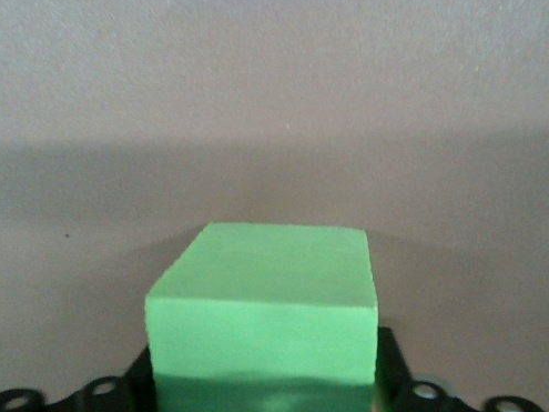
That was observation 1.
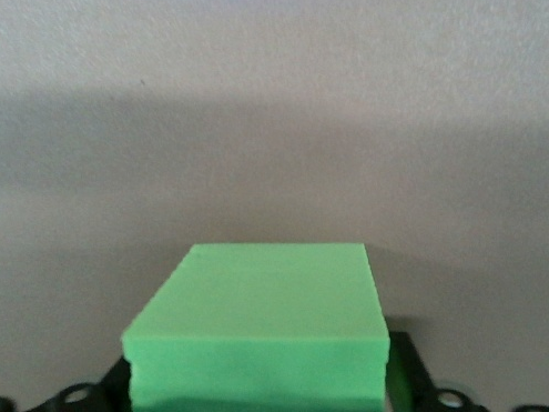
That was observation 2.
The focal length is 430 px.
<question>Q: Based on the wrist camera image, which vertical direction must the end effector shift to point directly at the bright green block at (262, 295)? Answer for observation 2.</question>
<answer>up</answer>
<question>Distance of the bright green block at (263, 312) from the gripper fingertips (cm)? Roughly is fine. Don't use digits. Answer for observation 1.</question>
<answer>seven centimetres</answer>
